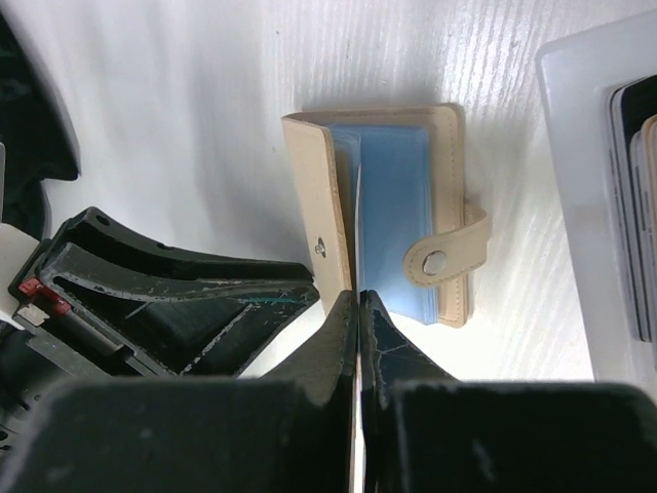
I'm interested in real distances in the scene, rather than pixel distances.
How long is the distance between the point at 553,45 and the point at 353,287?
0.341ft

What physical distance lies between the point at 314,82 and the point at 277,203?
74mm

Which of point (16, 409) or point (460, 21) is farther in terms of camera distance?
point (16, 409)

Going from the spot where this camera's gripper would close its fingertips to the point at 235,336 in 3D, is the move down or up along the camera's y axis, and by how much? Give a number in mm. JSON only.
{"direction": "down", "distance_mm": 29}

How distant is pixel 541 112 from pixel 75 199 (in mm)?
384

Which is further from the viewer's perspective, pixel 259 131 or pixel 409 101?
pixel 259 131

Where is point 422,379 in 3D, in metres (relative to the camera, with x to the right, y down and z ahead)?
(0.016, 0.023, 0.075)

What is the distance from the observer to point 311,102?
209 mm

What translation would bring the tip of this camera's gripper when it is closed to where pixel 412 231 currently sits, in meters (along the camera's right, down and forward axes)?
(0.023, -0.023, 0.023)

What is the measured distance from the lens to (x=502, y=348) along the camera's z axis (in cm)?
20.6

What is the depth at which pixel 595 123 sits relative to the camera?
0.254 feet

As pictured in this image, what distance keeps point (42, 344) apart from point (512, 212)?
19.9cm

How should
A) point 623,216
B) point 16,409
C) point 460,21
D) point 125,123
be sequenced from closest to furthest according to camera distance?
point 623,216 < point 460,21 < point 16,409 < point 125,123

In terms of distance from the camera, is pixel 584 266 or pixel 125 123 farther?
pixel 125 123

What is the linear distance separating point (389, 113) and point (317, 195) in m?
0.054

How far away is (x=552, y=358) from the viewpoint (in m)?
0.191

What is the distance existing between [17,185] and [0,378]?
0.199m

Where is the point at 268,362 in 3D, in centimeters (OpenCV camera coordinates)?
(-4.4, 8.5, 33.2)

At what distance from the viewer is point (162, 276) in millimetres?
232

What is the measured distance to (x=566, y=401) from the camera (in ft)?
0.103

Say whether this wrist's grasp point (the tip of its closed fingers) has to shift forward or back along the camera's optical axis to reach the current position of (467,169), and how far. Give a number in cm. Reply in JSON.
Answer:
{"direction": "forward", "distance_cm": 2.8}

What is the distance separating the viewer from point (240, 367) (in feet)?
0.775

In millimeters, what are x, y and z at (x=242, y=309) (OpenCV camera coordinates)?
(-43, 32, 228)

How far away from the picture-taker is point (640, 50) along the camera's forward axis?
7.0cm

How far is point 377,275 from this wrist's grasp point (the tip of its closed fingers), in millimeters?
26

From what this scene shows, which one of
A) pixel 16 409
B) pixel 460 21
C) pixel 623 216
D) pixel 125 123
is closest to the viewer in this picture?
pixel 623 216

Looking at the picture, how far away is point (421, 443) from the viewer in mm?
30
